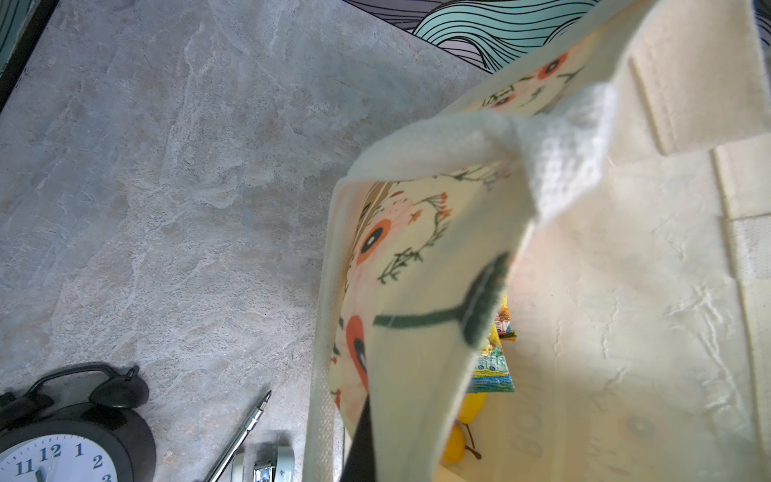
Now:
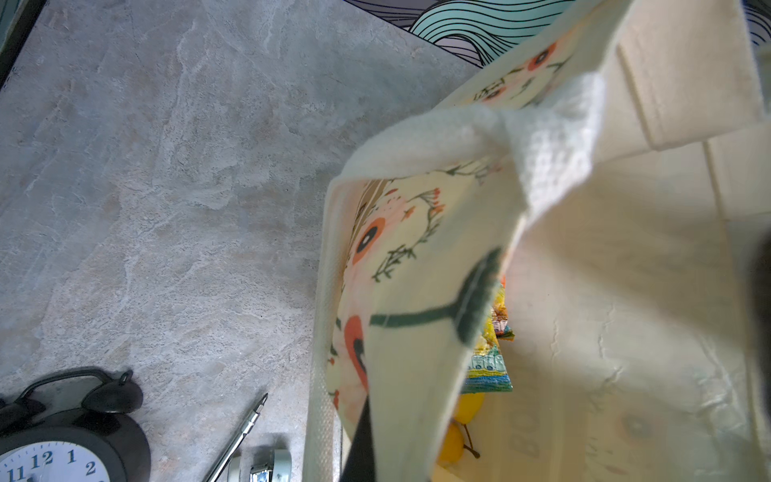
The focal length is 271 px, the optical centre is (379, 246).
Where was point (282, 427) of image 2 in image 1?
[285, 424]
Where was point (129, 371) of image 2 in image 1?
[135, 367]
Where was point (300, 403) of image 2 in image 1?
[303, 401]
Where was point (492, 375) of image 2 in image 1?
[494, 376]
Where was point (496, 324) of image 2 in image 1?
[499, 325]
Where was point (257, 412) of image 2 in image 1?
[260, 409]
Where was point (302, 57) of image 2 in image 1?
[307, 59]
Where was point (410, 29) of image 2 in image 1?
[413, 31]
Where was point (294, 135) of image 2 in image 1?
[299, 135]
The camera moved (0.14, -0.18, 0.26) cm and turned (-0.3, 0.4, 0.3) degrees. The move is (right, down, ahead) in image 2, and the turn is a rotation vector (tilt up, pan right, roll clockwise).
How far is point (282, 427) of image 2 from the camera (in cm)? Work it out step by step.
Match in image 1: (285, 424)
Lens distortion: small, but non-square pixels can throw off triangulation
Depth by eye ~ 26.9 cm
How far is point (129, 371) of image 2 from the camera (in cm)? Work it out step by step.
Match in image 1: (135, 367)
Lens distortion: small, but non-square pixels can throw off triangulation
Depth by eye ~ 23.7 cm
